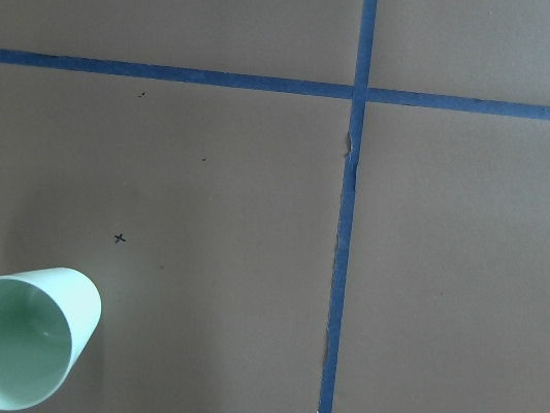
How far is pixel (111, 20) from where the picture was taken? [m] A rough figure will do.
Roughly 0.34 m from the viewpoint.
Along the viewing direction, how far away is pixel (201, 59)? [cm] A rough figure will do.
34 cm.
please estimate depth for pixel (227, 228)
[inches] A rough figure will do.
The depth is 14 in.
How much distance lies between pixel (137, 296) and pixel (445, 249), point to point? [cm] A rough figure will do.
My estimate is 23 cm.
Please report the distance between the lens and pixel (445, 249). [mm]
That's 362 mm.
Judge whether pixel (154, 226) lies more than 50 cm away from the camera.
No.
